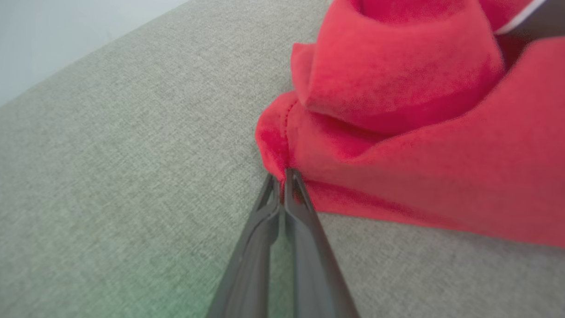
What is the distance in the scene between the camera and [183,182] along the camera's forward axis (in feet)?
0.333

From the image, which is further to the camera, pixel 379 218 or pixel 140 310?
pixel 379 218

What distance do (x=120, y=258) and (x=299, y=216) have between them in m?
0.073

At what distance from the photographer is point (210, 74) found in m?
0.144

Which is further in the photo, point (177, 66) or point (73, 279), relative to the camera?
point (177, 66)

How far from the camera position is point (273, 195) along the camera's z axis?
8.9cm

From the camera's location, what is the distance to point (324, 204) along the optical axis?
0.099m

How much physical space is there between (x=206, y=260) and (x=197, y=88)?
0.328ft

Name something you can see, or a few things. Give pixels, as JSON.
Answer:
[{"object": "red jersey", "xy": [445, 178]}]

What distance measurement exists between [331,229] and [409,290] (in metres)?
0.037

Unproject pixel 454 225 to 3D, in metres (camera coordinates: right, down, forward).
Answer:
(0.074, 0.029, 0.094)

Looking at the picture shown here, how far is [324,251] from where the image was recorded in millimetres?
64

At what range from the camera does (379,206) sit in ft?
0.320

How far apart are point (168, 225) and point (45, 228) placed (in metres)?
0.054

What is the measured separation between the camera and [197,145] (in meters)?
0.113

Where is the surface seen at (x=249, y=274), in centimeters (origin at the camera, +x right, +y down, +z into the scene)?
(-0.9, 3.2, 5.9)

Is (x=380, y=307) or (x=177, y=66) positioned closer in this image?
(x=380, y=307)

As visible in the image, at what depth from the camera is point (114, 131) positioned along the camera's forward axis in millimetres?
117
